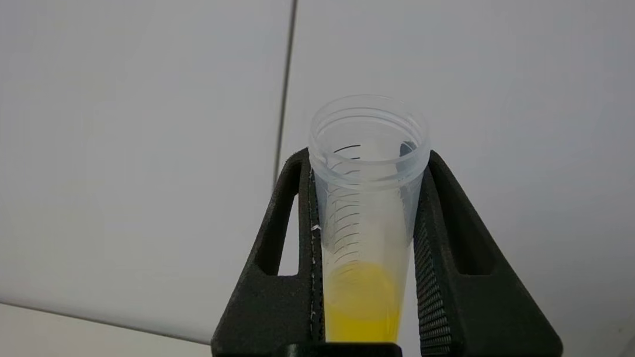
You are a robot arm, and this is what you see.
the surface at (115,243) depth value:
418mm.
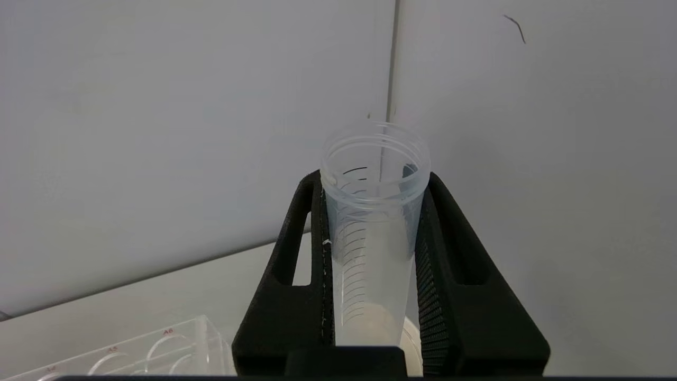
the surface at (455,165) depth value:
242mm.
